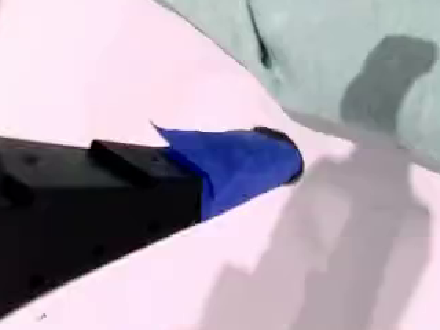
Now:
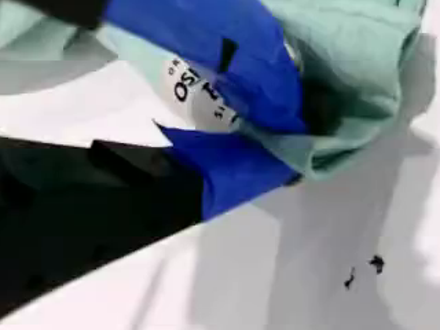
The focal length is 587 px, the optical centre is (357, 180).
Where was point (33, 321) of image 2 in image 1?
[178, 241]
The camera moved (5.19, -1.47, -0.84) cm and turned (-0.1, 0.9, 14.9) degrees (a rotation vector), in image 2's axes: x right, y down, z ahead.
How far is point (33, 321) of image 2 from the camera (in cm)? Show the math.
In image 1: (178, 241)
Lens distortion: too large to triangulate
Estimated depth ≈ 19.4 cm
